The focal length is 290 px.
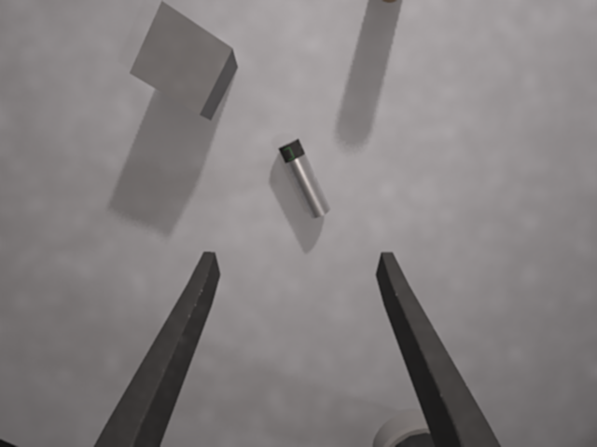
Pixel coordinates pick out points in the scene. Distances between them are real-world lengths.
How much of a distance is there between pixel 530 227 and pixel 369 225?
0.553ft

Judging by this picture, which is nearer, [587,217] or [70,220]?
[70,220]

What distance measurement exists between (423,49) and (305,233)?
181 millimetres

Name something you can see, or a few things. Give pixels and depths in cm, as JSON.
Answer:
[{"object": "battery", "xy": [304, 178], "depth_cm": 23.4}, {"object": "block", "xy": [185, 61], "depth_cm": 17.9}]

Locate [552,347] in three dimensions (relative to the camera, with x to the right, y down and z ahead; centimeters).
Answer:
(29.5, 14.5, 33.9)

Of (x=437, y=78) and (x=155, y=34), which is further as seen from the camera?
(x=437, y=78)

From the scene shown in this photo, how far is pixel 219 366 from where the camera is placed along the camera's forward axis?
289 millimetres

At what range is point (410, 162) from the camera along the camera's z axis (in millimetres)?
261

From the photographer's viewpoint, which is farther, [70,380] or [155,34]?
[70,380]

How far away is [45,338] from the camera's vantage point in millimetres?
260

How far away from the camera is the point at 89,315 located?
10.21 inches

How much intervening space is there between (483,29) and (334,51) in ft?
0.415

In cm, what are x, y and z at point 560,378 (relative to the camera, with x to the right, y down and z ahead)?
(31.7, 18.8, 35.3)

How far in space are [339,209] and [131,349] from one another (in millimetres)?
234

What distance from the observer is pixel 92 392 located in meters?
0.279

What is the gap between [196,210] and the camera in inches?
9.76

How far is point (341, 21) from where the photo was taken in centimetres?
22.5

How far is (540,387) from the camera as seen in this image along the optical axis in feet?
1.158
